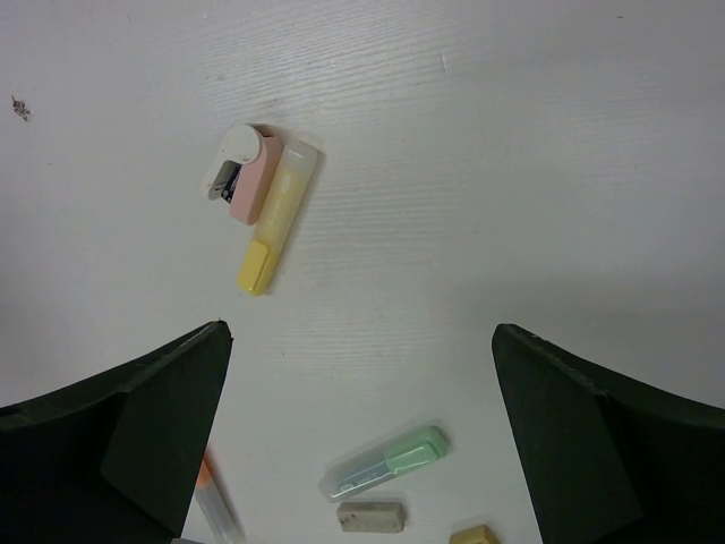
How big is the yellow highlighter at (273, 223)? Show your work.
Real span ≈ 11.2 cm
Endpoints: (248, 290), (304, 144)
Span in pixels = √((304 − 248)² + (290 − 144)²) = 156 px
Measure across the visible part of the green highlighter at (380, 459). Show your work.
Real span ≈ 2.3 cm
Endpoints: (376, 448), (388, 478)
Span in pixels = √((388 − 376)² + (478 − 448)²) = 32 px
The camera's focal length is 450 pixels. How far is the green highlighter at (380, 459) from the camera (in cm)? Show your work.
Distance = focal length × real span / span in pixels = 450 × 2.3 / 32 = 32.3 cm
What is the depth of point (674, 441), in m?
0.06
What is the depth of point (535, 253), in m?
0.27
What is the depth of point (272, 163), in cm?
29.4
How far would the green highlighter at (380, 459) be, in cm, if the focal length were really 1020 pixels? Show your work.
Distance = focal length × real span / span in pixels = 1020 × 2.3 / 32 = 73.3 cm
